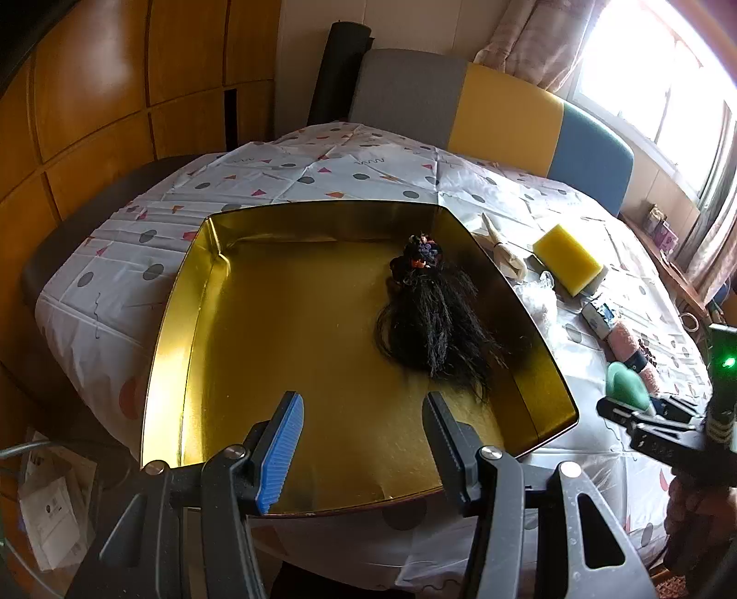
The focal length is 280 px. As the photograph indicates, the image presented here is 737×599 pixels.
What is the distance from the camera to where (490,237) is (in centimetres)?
34.1

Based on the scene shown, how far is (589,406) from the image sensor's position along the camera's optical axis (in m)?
0.21

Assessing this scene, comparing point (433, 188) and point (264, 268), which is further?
point (433, 188)

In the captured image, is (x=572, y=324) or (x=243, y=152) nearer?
(x=572, y=324)

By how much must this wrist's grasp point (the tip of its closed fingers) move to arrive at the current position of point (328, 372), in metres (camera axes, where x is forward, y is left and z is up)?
(0.081, 0.025, -0.004)

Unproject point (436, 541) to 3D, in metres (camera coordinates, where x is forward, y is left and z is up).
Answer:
(0.138, -0.048, -0.141)

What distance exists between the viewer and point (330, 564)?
0.410 feet

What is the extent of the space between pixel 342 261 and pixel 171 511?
27.2 centimetres

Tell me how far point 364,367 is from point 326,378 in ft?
0.10

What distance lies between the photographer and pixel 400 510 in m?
0.15

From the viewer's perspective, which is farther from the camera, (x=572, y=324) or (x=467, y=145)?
(x=467, y=145)

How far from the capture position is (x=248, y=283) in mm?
263

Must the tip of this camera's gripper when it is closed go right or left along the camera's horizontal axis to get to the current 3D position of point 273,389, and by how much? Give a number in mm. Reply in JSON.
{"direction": "left", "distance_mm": 65}

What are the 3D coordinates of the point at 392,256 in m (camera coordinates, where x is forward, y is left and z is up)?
(0.309, -0.033, 0.073)

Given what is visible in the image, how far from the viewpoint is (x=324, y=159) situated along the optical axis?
498 millimetres

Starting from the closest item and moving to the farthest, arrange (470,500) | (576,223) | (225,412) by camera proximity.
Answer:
(470,500), (225,412), (576,223)

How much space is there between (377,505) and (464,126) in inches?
40.98

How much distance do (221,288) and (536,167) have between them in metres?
1.03

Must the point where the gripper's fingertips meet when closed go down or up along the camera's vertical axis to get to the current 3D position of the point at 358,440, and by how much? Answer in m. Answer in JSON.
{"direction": "down", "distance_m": 0.045}

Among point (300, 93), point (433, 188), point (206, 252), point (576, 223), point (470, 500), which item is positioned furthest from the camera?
point (300, 93)

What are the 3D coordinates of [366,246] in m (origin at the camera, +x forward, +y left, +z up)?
(0.315, -0.005, 0.086)

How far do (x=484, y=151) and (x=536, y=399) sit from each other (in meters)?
0.92

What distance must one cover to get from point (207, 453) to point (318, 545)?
3.76 inches

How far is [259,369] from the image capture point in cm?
20.6

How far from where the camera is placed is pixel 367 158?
510 mm

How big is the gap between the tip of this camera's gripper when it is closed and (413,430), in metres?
0.08

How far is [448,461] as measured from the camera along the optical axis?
0.08 metres
